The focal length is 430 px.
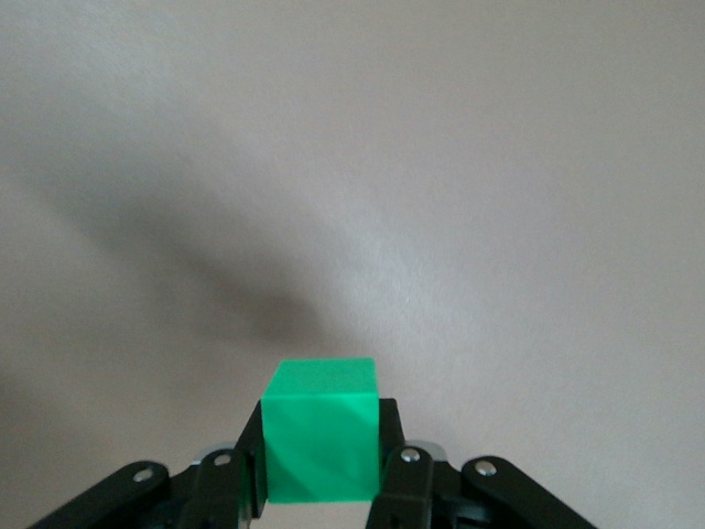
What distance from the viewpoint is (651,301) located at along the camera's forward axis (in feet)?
0.85

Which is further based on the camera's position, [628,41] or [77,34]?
[628,41]

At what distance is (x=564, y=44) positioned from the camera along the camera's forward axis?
0.25 meters

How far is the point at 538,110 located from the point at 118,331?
10.74 inches

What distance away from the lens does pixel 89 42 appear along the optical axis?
230mm

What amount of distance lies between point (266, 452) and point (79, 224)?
179 millimetres

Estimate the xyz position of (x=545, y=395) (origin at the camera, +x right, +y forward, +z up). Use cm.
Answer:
(11.5, 25.6, -7.8)

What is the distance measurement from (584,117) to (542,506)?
235mm

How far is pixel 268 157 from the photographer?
239 millimetres

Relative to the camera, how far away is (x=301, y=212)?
24.1cm

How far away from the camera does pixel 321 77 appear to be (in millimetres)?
240

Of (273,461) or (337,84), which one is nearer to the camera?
(273,461)

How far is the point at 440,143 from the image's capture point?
24.7 cm

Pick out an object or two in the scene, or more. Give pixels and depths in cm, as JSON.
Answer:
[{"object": "green cube", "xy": [322, 435], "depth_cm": 12.9}]

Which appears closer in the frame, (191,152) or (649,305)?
(191,152)

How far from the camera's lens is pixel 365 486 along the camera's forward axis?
12.9 centimetres

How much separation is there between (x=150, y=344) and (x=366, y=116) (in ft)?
0.58

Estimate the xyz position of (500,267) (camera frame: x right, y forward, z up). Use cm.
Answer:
(8.6, 25.2, -0.1)
